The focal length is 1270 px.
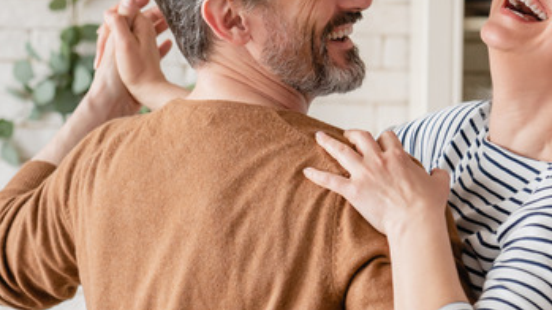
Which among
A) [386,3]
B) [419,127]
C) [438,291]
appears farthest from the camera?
[386,3]

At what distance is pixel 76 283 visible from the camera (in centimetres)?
171

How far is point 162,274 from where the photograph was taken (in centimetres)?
140

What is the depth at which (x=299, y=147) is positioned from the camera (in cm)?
136

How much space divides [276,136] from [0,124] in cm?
191

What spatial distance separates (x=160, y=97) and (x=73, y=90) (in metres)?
1.46

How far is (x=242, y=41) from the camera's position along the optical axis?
148 cm

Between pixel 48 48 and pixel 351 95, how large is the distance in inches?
29.9

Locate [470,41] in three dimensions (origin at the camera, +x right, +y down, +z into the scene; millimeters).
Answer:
(430, -251, 2799)

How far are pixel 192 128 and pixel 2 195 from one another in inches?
17.1

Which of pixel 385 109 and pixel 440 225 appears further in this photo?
pixel 385 109

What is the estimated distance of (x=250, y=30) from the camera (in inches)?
58.2

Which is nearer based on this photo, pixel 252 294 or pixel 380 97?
pixel 252 294

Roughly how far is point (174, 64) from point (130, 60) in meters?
1.37

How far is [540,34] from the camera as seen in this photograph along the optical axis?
1.54m

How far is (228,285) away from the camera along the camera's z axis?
1346 millimetres

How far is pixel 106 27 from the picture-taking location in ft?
6.12

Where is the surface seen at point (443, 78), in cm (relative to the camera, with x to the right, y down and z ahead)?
(36, -17, 276)

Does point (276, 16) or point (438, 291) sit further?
point (276, 16)

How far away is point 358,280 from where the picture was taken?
1.30m

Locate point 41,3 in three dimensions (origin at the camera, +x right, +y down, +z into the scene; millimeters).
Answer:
(-576, -372, 3207)

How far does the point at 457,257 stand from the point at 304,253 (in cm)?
19

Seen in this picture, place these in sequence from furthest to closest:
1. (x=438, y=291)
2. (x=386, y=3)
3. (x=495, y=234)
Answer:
(x=386, y=3) > (x=495, y=234) > (x=438, y=291)
